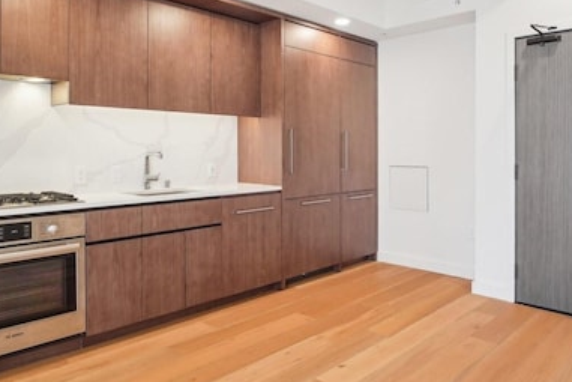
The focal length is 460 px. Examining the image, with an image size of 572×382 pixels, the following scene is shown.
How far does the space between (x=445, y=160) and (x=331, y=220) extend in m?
1.29

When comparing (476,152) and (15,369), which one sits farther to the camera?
(476,152)

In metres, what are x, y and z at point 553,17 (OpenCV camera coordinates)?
(2.05, -1.33, 3.37)

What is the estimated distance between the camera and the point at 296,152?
13.9 ft

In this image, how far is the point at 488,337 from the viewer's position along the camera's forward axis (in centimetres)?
306

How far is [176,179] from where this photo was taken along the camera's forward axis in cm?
403

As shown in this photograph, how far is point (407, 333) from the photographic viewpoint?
3148 mm

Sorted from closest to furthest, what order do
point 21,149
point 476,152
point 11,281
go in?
point 11,281 → point 21,149 → point 476,152

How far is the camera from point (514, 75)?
360 cm

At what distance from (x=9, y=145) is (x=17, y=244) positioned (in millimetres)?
829

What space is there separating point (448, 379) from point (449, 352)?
1.12 feet

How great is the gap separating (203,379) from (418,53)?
3678 millimetres

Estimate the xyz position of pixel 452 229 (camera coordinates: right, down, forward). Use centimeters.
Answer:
(166, 37, 453)

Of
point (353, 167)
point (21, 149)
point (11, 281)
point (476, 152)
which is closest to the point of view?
point (11, 281)

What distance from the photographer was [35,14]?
2.87m

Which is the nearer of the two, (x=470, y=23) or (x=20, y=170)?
(x=20, y=170)

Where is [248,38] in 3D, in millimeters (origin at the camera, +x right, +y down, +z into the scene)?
(-338, -1392, 4119)

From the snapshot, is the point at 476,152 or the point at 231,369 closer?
the point at 231,369

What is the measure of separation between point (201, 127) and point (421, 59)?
234 cm

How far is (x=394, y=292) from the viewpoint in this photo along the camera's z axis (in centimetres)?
401

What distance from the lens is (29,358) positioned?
110 inches

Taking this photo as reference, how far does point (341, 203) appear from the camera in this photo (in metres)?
4.70

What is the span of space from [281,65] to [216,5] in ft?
2.48
